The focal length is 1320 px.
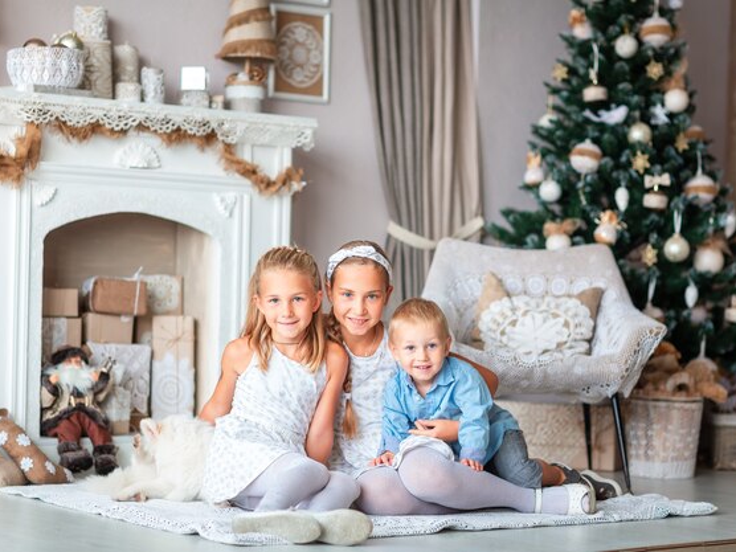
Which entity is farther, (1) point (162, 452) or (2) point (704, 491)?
(2) point (704, 491)

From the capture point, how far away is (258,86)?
209 inches

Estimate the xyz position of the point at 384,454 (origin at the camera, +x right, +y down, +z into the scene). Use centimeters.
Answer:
(5, 51, 374)

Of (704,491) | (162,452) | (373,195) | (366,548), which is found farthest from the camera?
(373,195)

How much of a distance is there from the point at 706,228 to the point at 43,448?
9.43 feet

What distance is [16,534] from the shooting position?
339 cm

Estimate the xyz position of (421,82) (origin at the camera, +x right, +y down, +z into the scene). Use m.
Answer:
(0.24, -0.87, 5.90)

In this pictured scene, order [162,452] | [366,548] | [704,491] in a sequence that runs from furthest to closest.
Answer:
[704,491] → [162,452] → [366,548]

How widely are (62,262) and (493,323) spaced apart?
1.76 m

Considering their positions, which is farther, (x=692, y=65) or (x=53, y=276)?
(x=692, y=65)

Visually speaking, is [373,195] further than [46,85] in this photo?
Yes

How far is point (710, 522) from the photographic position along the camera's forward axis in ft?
12.7

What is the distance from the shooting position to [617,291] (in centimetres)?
511

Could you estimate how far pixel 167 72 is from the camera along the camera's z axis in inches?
210

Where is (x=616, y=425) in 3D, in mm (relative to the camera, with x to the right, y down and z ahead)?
(896, 540, 4739)

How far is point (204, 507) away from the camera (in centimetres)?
369

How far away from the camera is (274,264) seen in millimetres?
3781

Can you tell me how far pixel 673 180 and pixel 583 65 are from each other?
0.64 meters

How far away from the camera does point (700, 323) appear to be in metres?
5.68

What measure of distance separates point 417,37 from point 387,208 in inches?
30.8

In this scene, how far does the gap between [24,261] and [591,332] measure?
2.13 meters

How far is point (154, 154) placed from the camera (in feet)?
16.6

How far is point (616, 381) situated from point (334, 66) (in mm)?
1980
